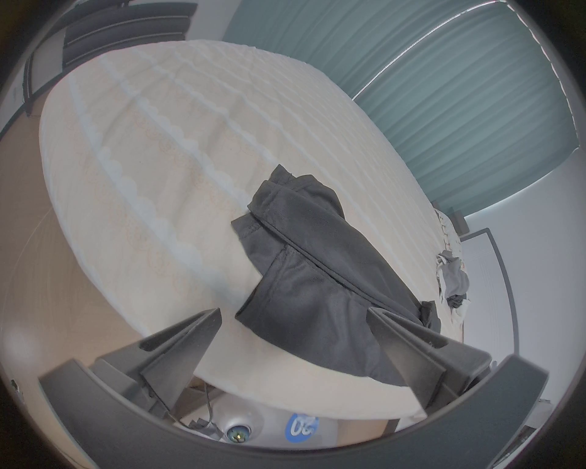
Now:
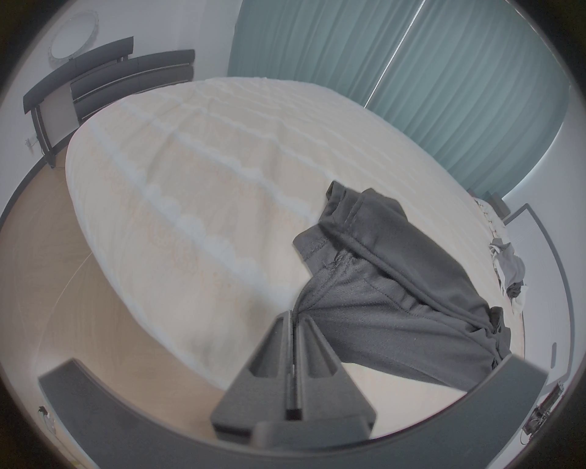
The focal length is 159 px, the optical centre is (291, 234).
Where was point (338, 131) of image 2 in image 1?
[302, 115]
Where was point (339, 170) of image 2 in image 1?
[280, 153]
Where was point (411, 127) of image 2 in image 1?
[394, 129]
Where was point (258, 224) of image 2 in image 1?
[180, 191]
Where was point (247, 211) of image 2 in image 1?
[174, 179]
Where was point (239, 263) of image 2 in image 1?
[157, 221]
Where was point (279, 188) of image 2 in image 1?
[209, 162]
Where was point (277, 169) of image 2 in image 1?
[215, 143]
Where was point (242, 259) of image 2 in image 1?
[160, 218]
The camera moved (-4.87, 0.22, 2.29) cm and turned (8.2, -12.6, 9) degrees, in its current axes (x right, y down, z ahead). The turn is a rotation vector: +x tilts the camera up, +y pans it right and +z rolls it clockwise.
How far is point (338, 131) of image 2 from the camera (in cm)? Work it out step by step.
In image 1: (302, 115)
Lens distortion: too large to triangulate
Depth by eye: about 30.8 cm
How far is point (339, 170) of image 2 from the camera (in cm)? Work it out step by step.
In image 1: (280, 153)
Lens distortion: too large to triangulate
Depth by eye: about 20.6 cm
